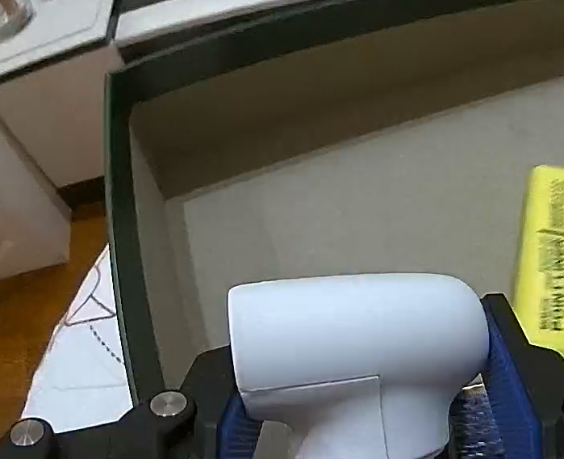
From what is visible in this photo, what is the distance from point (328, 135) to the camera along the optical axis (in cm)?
20.5

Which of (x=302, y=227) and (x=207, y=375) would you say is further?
(x=302, y=227)

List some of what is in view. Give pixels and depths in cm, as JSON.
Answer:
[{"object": "blue spray bottle", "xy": [353, 342], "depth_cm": 9.1}]

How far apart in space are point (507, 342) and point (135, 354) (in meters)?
0.089

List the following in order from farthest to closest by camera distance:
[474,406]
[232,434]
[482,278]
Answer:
1. [482,278]
2. [474,406]
3. [232,434]

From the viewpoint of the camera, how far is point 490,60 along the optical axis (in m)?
0.200

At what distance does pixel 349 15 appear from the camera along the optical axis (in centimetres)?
17.5

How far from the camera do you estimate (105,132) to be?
0.156 meters

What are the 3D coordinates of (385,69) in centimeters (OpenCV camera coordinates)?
(4.1, -6.6, 19.4)

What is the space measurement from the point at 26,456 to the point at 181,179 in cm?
14.7

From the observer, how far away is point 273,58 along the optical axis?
181 millimetres

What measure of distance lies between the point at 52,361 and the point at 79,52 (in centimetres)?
71.5

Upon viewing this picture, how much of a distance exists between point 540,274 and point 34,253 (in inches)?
42.12

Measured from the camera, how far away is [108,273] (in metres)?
0.201

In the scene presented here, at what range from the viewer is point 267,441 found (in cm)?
15.5

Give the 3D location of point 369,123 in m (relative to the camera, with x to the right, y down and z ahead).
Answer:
(0.037, -0.045, 0.205)

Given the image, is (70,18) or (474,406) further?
(70,18)

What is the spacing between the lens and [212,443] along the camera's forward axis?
0.078 meters
